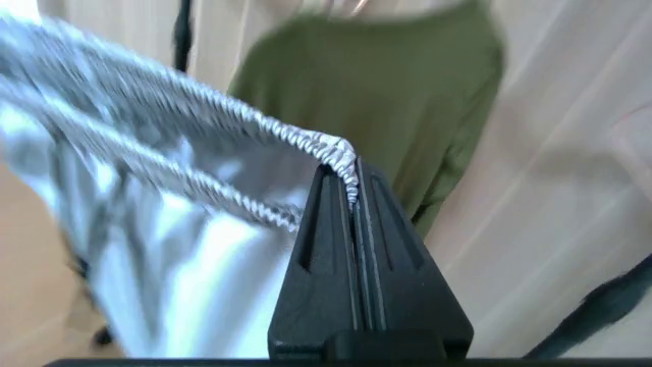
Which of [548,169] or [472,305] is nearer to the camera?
[548,169]

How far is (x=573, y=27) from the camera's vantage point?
48.7cm

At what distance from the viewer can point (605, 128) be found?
0.523m

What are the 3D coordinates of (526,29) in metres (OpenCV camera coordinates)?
(0.315, -0.246, 0.514)

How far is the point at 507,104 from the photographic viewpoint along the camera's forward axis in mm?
573

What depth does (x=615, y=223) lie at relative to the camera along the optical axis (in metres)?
0.572

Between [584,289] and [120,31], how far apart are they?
126.1 cm

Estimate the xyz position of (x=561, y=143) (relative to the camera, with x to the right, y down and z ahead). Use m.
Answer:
(0.403, -0.072, 0.561)

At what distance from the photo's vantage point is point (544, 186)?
600 mm

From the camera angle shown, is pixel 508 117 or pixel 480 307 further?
pixel 480 307

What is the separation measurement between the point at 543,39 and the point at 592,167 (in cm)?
23.2

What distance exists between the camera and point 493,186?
63.8cm

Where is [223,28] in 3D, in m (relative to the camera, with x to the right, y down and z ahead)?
(-0.238, -0.369, 0.771)

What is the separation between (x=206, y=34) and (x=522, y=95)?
685 mm

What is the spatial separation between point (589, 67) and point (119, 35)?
1.082 metres

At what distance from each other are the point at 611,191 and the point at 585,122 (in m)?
0.130

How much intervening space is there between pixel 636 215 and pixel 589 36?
1.018 ft

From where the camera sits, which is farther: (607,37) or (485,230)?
(485,230)

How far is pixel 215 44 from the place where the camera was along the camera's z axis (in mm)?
793

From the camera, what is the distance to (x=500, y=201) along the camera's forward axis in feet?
2.113

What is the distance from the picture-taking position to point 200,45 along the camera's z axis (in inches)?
31.20
